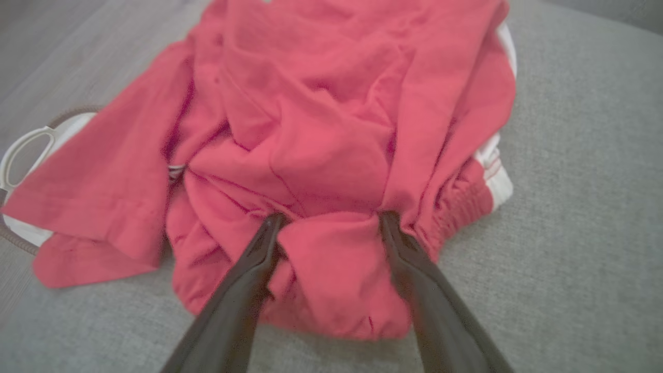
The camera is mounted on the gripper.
The distance between the camera and the garment at (x=320, y=129) comes out to 9 centimetres.
From the lens, the surface at (x=304, y=49) is about 11 centimetres away.
Along the camera's viewing axis, the surface at (x=429, y=139) is 9 centimetres out.
